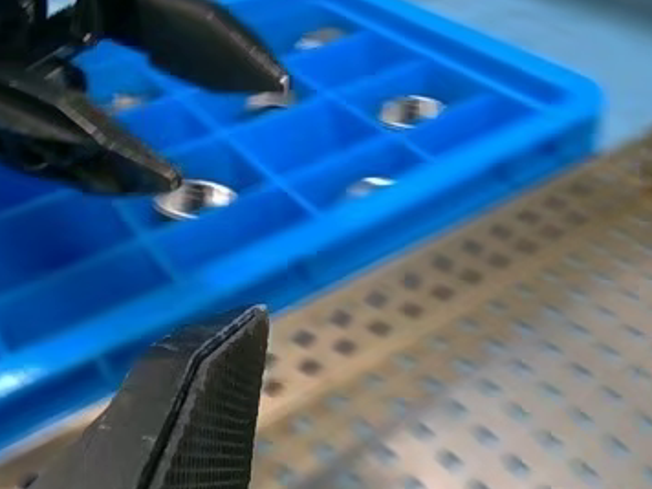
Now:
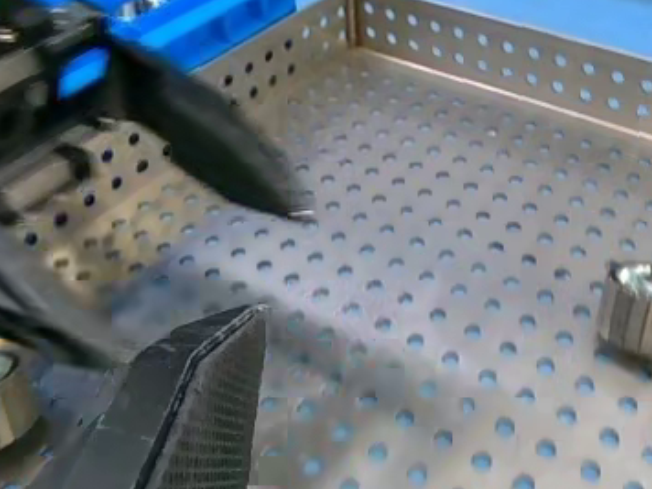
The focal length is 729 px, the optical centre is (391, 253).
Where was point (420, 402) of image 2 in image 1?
out of view
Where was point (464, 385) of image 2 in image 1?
out of view
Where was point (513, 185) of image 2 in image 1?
out of view
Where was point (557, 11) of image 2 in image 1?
out of view
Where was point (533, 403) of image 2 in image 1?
out of view
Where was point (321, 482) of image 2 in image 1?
out of view
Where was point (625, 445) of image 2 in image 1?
out of view
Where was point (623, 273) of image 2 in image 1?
out of view
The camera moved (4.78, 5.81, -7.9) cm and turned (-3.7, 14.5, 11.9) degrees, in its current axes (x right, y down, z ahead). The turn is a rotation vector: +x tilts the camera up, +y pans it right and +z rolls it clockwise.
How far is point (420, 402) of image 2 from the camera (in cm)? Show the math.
Same point in image 1: out of view, so can't triangulate
Depth by eye ~ 25.2 cm
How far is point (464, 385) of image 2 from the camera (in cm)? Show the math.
Same point in image 1: out of view, so can't triangulate
Depth by eye ~ 25.6 cm
